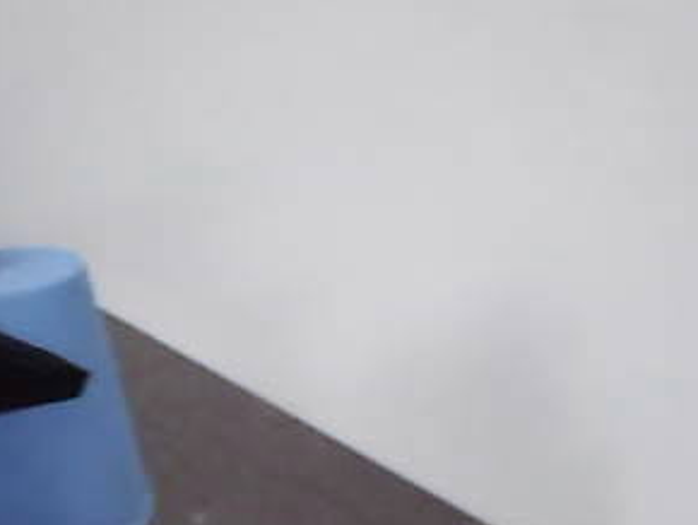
(1) does pixel (501, 44) exceed 200 cm in distance from the camera
Solution: No.
(2) what is distance of pixel (590, 511) to the camera
Use centimeters. Roughly is fine.
Solution: Somewhere near 91 cm.
(3) In three-dimensional space, how far apart are pixel (501, 44) and pixel (456, 364)? Use centimeters. Roughly is fine.
Solution: Around 27 cm, point to point.
